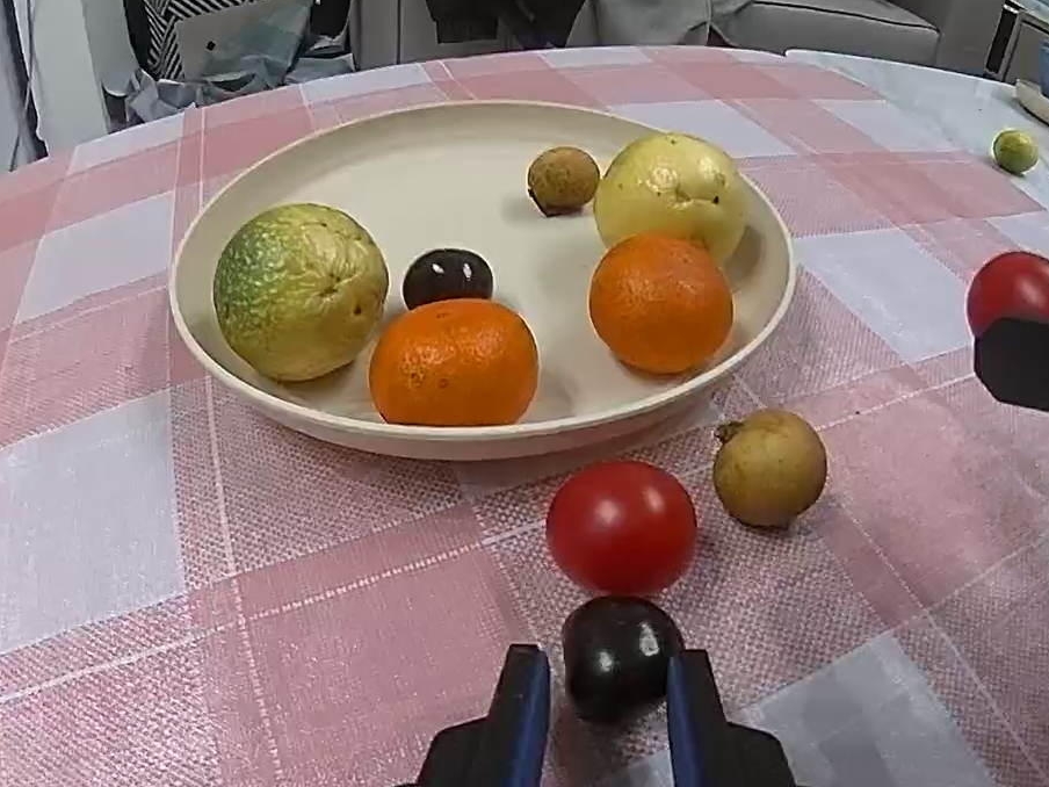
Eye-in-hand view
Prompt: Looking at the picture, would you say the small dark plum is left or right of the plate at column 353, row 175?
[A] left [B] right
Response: B

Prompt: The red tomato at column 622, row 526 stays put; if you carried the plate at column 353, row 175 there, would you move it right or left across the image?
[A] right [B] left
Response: A

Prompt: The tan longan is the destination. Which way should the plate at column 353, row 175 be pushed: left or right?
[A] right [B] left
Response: A

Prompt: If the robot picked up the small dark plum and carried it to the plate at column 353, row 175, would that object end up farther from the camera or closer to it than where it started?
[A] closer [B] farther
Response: B

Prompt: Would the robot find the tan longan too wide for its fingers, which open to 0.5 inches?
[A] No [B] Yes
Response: B

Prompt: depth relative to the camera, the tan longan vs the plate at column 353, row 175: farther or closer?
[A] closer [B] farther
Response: A

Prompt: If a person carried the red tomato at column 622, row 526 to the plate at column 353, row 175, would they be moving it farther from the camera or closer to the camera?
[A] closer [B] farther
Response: B

